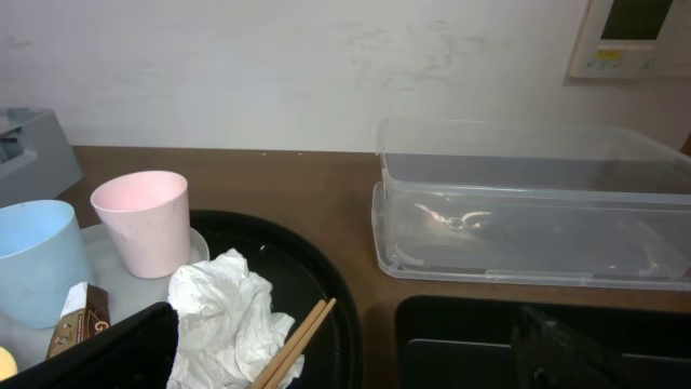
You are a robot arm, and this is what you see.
the light blue cup near [44, 263] from gripper fingertips: 26.7 centimetres
left or right from the fingertips to the pink cup near [159, 237]: left
end effector approach distance the pink cup near [159, 237]: 18.9 centimetres
